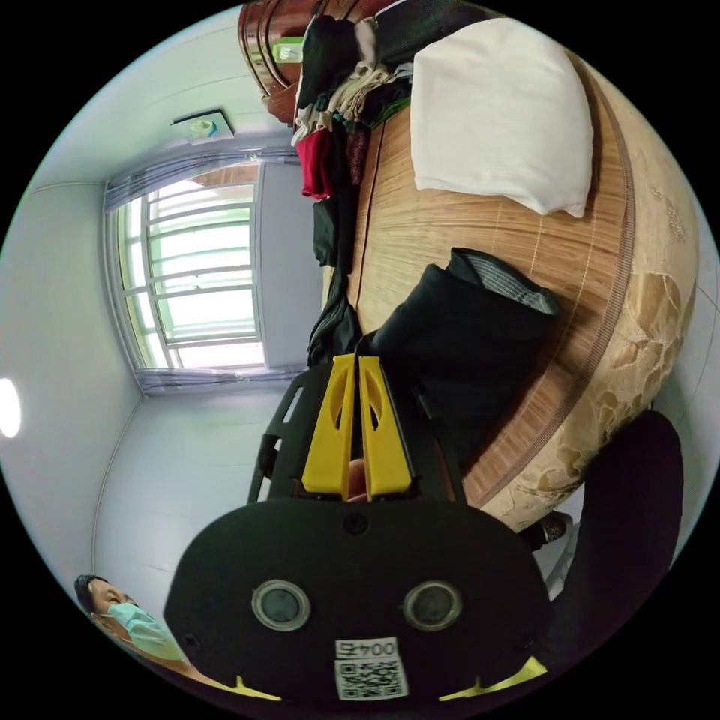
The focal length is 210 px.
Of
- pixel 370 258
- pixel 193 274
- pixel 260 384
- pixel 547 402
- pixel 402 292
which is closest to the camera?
pixel 547 402

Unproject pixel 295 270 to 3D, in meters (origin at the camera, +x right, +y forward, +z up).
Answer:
(-0.726, 2.103, 1.035)

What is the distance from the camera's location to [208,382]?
8.428ft

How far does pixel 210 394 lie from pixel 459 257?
3368 millimetres

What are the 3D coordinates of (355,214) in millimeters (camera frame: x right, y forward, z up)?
(-30, 768, 642)

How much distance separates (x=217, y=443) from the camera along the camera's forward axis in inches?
80.30

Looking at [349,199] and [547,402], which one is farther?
[349,199]

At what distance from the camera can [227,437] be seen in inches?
83.95

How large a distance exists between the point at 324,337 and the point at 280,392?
6.822ft

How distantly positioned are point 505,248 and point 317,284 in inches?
89.12

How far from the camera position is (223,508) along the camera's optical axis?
1.480m

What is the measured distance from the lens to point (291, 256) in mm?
2003

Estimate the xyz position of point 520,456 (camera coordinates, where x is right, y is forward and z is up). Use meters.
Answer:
(0.217, 0.223, -0.125)

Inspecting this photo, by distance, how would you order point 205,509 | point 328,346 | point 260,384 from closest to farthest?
point 328,346, point 205,509, point 260,384

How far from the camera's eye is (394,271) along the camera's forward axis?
0.550 m

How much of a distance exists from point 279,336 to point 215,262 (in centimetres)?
121.2

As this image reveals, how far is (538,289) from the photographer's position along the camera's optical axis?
18.4cm

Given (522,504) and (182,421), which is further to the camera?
(182,421)

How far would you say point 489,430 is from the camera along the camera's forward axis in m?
0.277

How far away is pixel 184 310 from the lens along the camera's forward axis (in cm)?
209.8

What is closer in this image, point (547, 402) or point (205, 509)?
point (547, 402)

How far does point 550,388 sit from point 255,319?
106.23 inches

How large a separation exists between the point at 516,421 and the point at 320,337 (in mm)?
895
